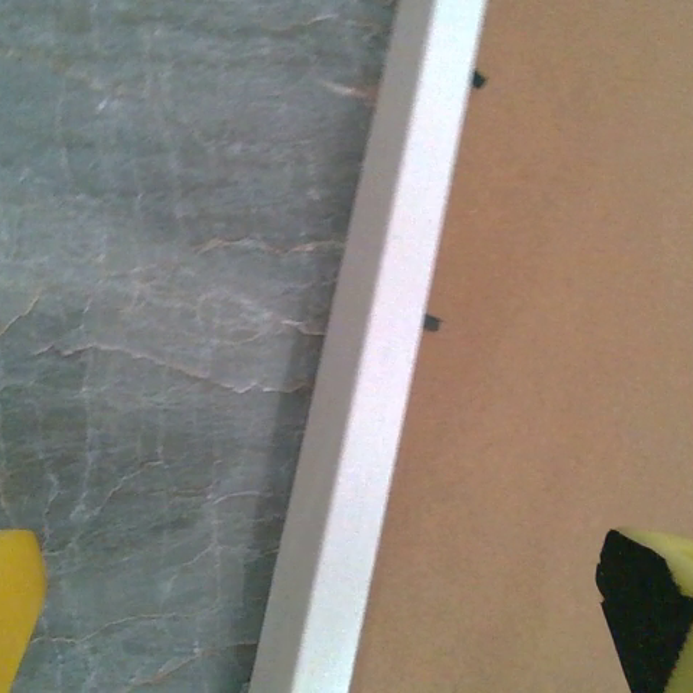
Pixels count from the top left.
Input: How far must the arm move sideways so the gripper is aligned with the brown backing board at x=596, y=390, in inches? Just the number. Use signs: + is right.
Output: 4
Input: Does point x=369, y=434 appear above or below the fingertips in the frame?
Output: above
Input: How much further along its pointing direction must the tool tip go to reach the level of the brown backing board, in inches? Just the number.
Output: 5
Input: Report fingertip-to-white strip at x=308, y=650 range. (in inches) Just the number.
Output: 3
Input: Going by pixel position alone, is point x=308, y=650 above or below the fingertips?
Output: below
